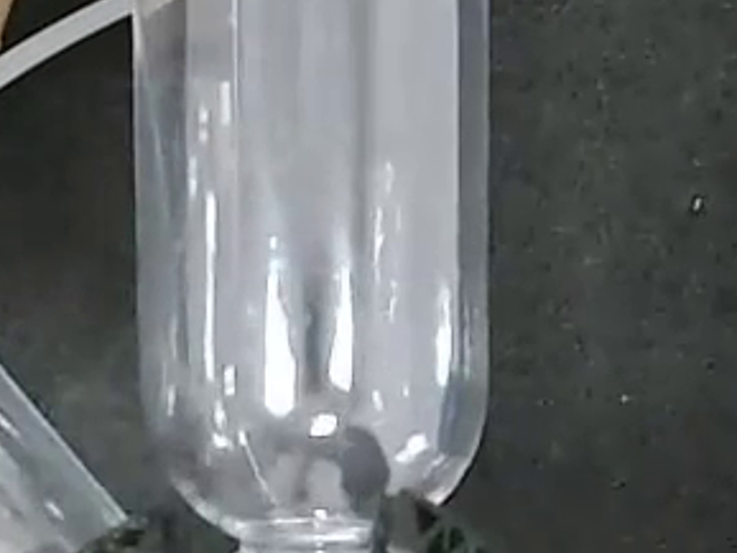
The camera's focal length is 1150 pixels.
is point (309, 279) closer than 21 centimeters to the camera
Yes.

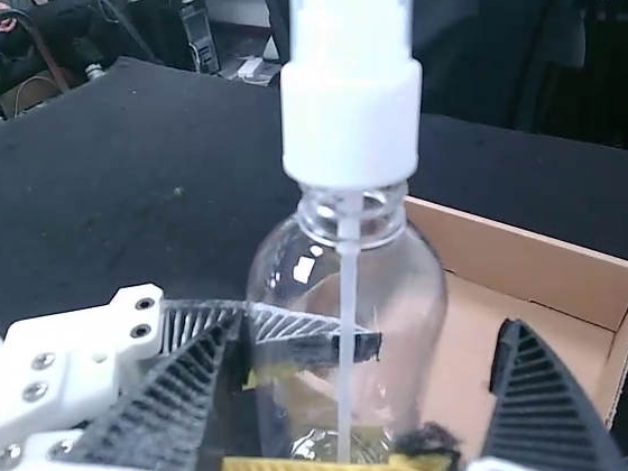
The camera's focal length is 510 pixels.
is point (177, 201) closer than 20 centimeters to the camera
No.

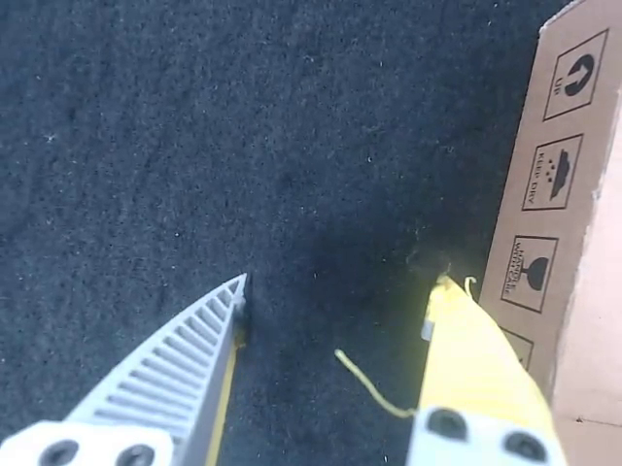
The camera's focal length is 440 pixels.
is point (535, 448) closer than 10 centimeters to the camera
Yes.

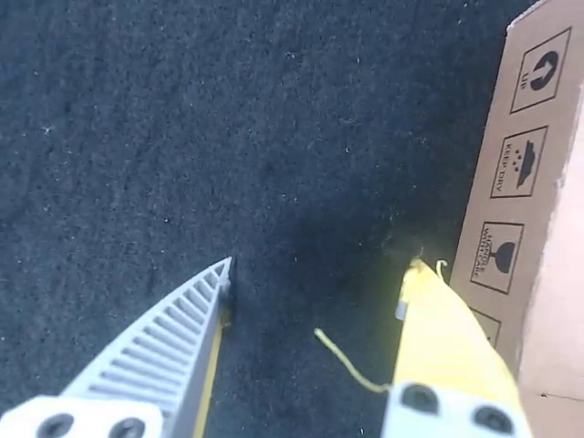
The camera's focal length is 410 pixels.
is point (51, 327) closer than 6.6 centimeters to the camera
No.

